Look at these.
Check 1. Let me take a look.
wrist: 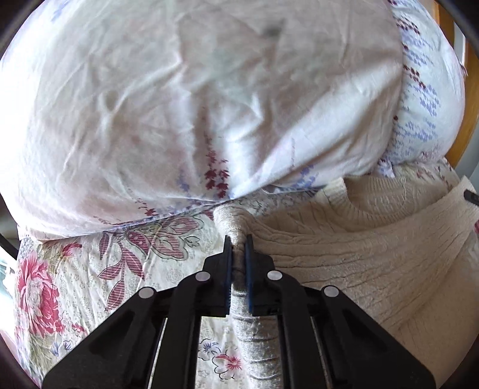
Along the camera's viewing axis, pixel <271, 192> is 198 millimeters out.
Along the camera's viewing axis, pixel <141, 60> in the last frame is 60 millimeters out.
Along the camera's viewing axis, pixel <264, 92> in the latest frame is 91 millimeters out.
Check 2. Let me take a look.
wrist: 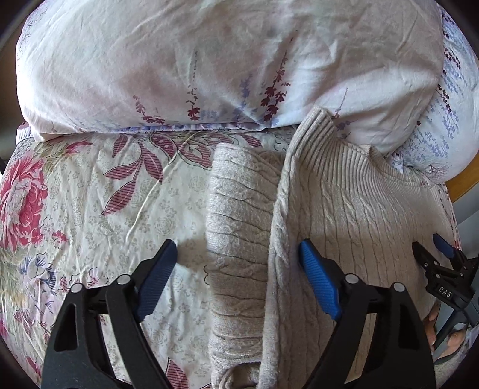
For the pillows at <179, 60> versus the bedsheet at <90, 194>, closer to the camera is the pillows.
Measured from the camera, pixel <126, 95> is 97 millimeters away.
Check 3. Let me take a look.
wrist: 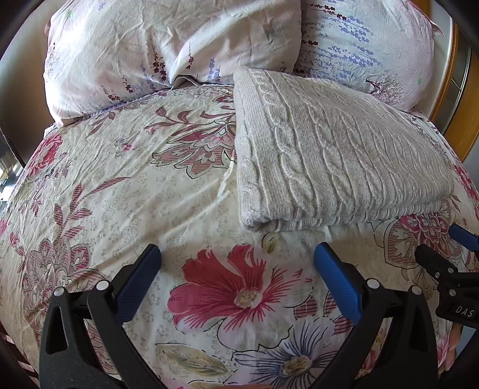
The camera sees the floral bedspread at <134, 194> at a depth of 134 millimeters.
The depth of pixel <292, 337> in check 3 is 77 millimeters.
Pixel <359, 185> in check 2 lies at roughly 171 millimeters from the camera.
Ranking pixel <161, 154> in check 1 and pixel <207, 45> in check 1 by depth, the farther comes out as pixel <161, 154> in check 1.
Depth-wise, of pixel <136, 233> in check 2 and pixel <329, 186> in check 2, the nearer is pixel <136, 233> in check 2.
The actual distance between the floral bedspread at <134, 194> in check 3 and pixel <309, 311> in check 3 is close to 152 millimeters.
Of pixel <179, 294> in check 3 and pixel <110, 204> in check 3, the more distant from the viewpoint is pixel <110, 204> in check 3.
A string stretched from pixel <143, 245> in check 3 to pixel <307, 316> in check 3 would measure 114 millimeters.
